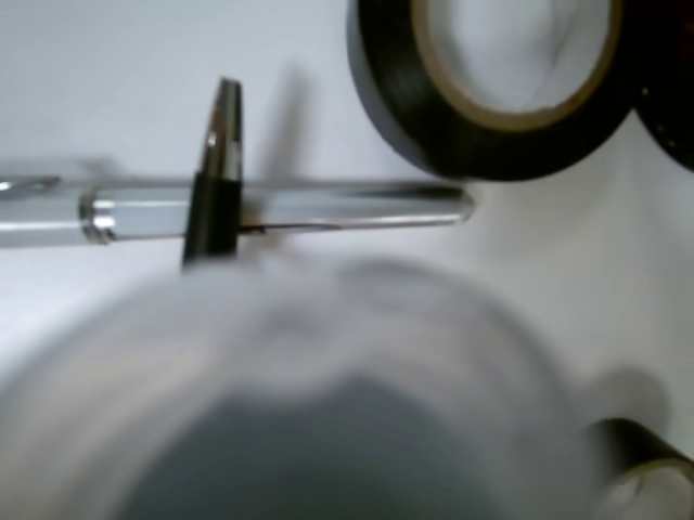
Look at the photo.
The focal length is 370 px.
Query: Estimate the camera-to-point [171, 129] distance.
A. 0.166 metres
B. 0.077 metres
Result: B.
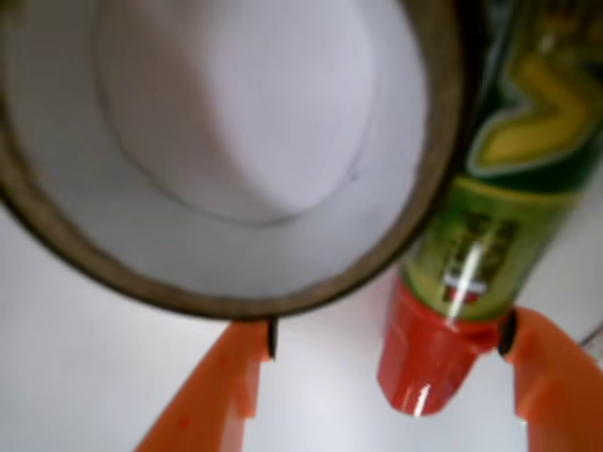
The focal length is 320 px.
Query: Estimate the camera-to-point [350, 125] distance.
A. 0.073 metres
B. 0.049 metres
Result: B.
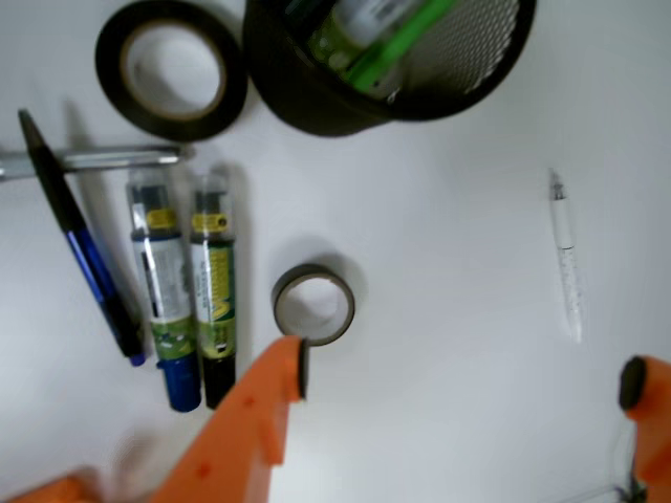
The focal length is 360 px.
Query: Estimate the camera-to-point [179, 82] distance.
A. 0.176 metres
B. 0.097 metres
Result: A.
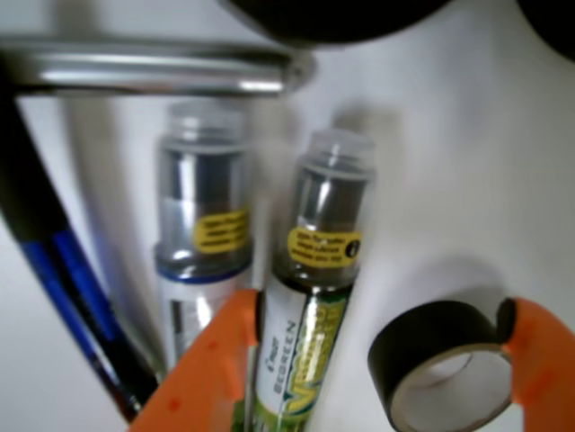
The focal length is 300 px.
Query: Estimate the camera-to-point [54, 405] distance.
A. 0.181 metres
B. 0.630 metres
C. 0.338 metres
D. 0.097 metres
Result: D.
